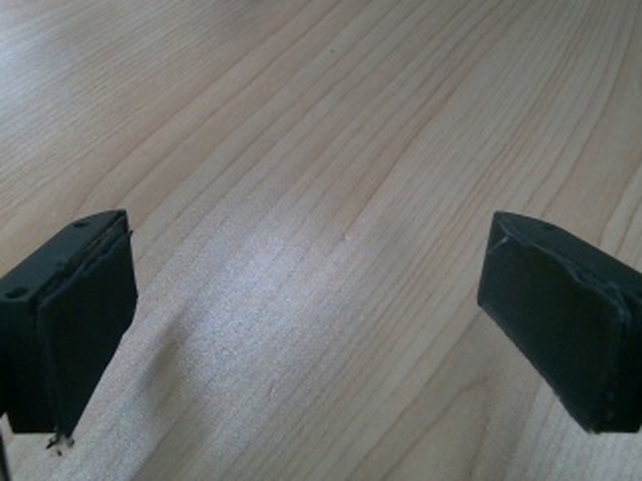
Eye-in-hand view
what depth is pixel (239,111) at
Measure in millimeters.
157mm
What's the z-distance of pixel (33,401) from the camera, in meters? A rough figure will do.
0.06m
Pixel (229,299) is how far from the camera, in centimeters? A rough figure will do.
12cm
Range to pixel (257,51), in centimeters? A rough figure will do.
17cm
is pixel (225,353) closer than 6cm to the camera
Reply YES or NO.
NO
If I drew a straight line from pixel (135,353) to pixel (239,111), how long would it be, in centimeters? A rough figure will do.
9cm
